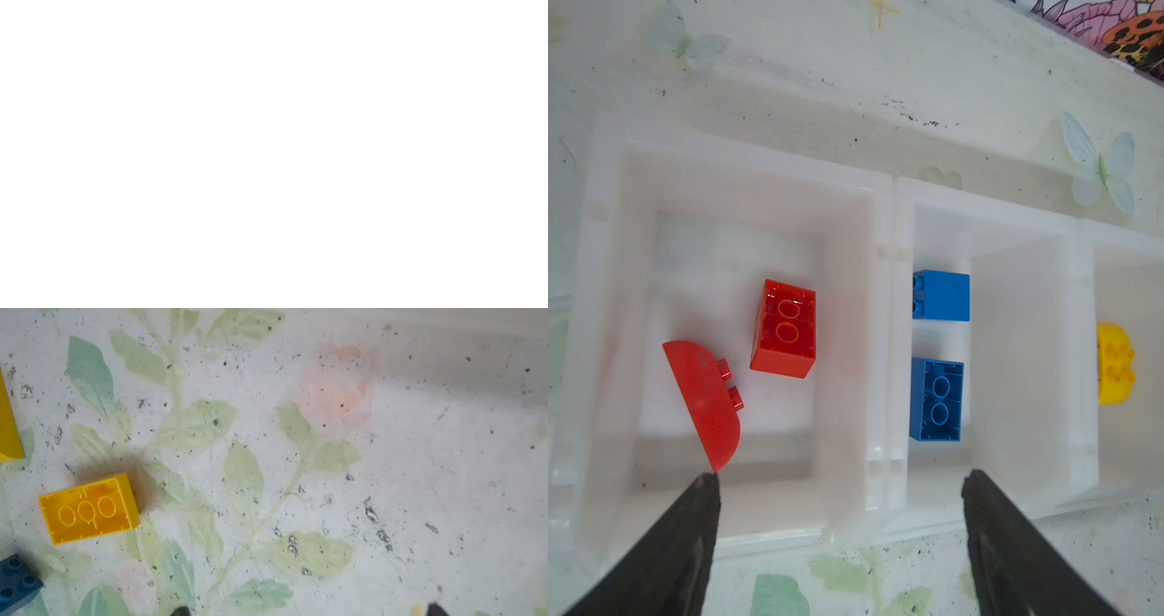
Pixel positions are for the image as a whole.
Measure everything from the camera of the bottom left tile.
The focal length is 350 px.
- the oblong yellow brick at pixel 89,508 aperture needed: 32 mm
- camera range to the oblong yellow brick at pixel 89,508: 217 mm
